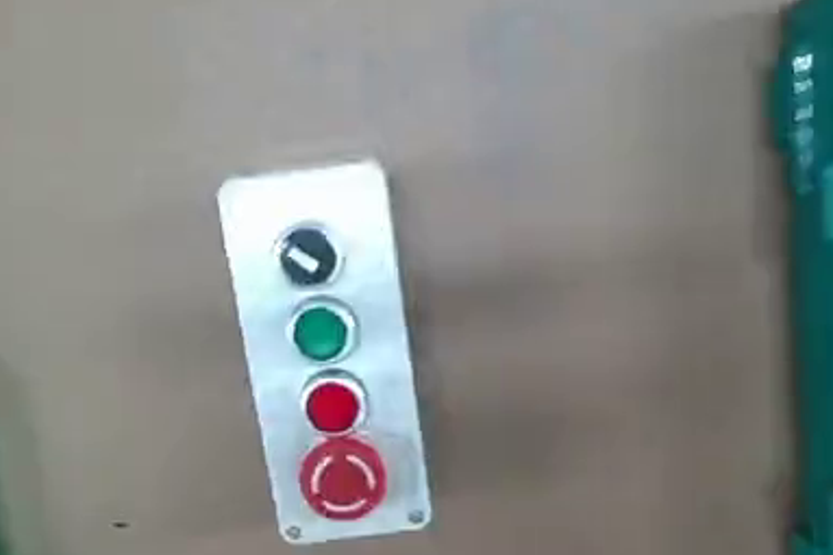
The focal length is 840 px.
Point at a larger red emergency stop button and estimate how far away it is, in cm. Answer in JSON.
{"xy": [340, 471], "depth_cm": 37.2}
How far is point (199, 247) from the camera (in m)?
0.427
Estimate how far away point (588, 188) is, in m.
0.426
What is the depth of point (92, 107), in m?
0.409
